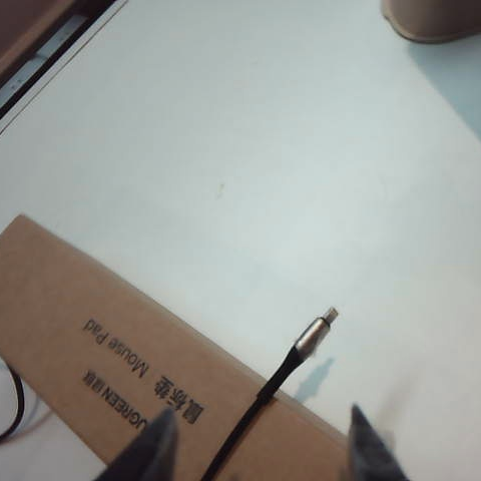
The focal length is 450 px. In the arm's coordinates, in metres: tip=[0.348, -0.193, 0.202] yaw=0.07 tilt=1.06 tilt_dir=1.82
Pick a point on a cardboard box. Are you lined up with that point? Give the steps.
Cardboard box: at (128, 371)
Where the gripper would land if lowered vertically: (386, 477)
Offset right in the picture: about -0.111 m
Offset up in the picture: about 0.042 m
Picture right, in the arm's axes = (cos(yaw), sin(yaw)) = (cos(0.07), sin(0.07)) = (0.998, 0.070)
Picture up, in the arm's axes = (-sin(yaw), cos(yaw)) = (-0.070, 0.998)
Move = offset right * picture right + offset up * picture up = -0.111 * (0.998, 0.070) + 0.042 * (-0.070, 0.998) = (-0.114, 0.034) m
Target = tip + move = (0.348, -0.193) + (-0.114, 0.034) = (0.234, -0.159) m
Length of the move = sqrt((-0.114)^2 + 0.034^2) = 0.119 m
Lined up (within 0.02 m)? 0.119 >= 0.02, so no
